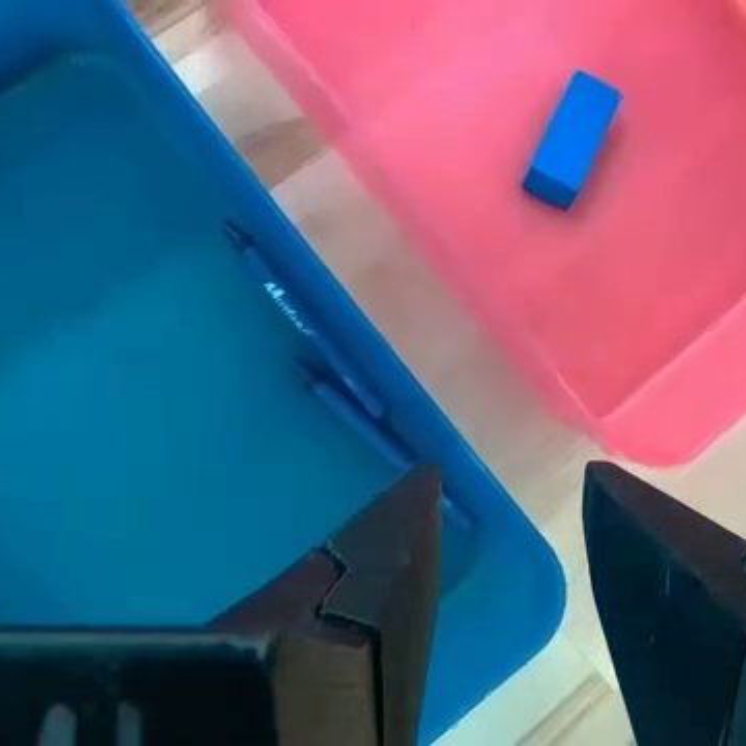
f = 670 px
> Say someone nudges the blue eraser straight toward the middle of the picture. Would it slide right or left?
left
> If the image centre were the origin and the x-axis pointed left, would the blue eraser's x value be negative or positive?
negative
